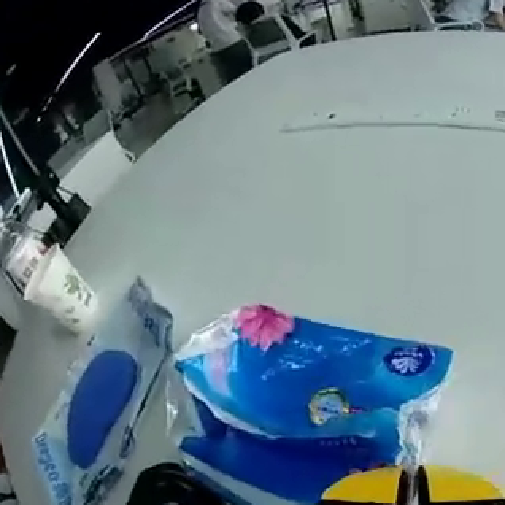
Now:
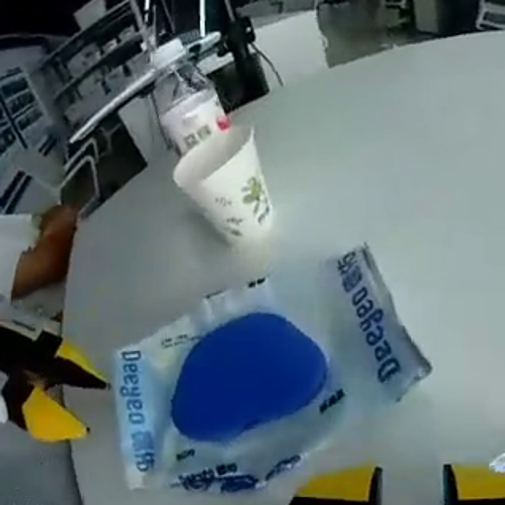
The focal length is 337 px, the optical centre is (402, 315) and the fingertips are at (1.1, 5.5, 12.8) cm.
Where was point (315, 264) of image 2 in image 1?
[123, 307]
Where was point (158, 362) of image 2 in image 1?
[56, 432]
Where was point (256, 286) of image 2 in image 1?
[91, 342]
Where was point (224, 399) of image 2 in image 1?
[94, 422]
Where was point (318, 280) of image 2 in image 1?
[125, 314]
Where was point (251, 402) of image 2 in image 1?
[103, 413]
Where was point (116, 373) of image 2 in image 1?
[35, 454]
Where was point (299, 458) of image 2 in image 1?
[132, 430]
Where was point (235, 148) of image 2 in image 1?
[50, 259]
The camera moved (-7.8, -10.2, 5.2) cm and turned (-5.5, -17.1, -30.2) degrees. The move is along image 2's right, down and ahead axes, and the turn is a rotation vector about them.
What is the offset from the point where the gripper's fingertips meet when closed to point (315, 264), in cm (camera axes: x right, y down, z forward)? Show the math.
Match in image 1: (123, 307)
Lens distortion: too large to triangulate
Estimated depth ≈ 22.0 cm
Right of the camera ≈ -5.9 cm
Down from the camera ≈ -3.4 cm
Offset = (right, down, depth) - fingertips = (-5.9, -3.4, 22.0) - (1.1, 5.5, 12.8) = (-7.0, -8.9, 9.2) cm
Between the fingers? no
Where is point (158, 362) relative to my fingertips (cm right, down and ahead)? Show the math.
Match in image 1: (56, 432)
Lens distortion: too large to triangulate
Estimated depth ≈ 19.0 cm
Right of the camera ≈ -17.3 cm
Down from the camera ≈ 3.4 cm
Offset = (right, down, depth) - fingertips = (-17.3, 3.4, 19.0) - (1.1, 5.5, 12.8) = (-18.4, -2.1, 6.2) cm
Between the fingers? no
